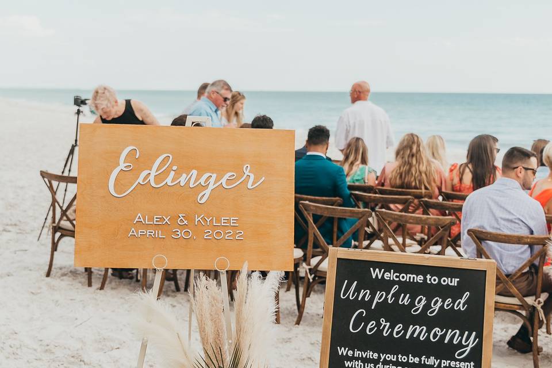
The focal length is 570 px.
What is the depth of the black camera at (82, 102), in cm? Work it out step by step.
Edge pixels: (73, 99), (89, 99)
Physical span ~ 15.9 cm
Apparent span = 89 - 73 = 16 px
Distance from the camera = focal length * physical span / apparent span = 570 * 15.9 / 16 = 566.4 cm
